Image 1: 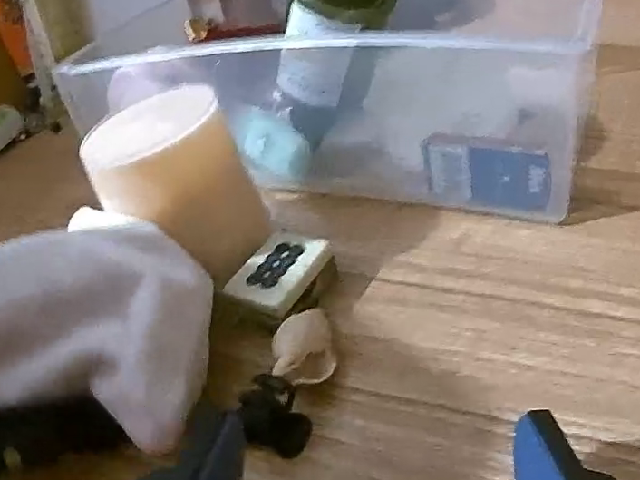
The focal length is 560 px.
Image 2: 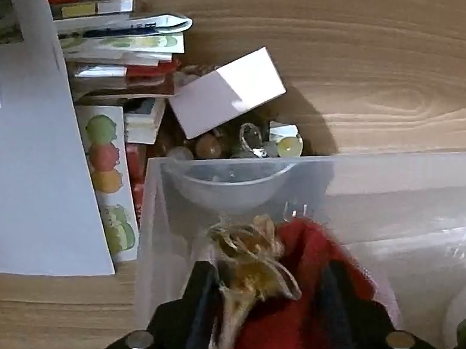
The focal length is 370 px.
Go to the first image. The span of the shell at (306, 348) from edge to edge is 19 millimeters.
